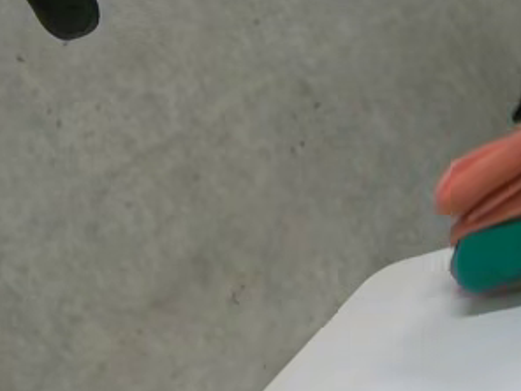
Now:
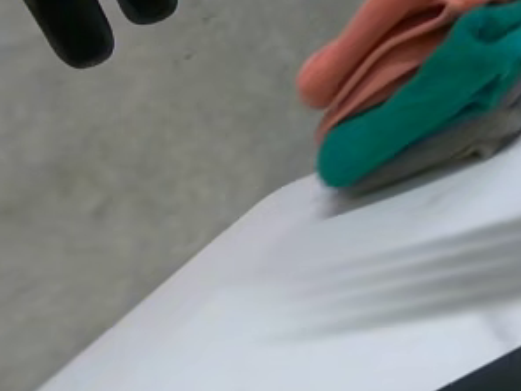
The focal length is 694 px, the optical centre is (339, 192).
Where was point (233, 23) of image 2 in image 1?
[339, 107]
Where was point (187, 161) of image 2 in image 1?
[305, 243]
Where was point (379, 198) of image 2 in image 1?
[515, 302]
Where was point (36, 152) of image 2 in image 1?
[180, 244]
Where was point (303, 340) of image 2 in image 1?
out of view
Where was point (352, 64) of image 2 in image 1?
[496, 181]
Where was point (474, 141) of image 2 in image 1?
out of view
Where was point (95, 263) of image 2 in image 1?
[231, 347]
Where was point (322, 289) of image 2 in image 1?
out of view
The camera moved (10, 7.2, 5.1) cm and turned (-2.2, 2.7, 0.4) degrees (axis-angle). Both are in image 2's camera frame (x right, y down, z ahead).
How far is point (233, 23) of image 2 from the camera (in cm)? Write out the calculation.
In image 1: (339, 107)
Lens distortion: small
Without the rotation = (339, 107) rotated by (2.2, -2.7, -0.4) degrees = (305, 80)
Parallax in x = 305 − 233 = 72 px
Pixels from centre = 305 − 339 = -34 px
Depth = (focal length × move right − pixels from centre × move ahead) / parallax = (694 × 10 − (-34) × 5.1) / 72 = (6940 − (-173.4)) / 72 = 7113.4 / 72 = 98.8 cm
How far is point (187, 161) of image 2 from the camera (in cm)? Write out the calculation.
In image 1: (305, 243)
Lens distortion: small
Without the rotation = (305, 243) rotated by (2.2, -2.7, -0.4) degrees = (272, 217)
Parallax in x = 272 − 187 = 85 px
Pixels from centre = 272 − 339 = -67 px
Depth = (focal length × move right − pixels from centre × move ahead) / parallax = (694 × 10 − (-67) × 5.1) / 85 = (6940 − (-341.7)) / 85 = 7281.7 / 85 = 85.7 cm
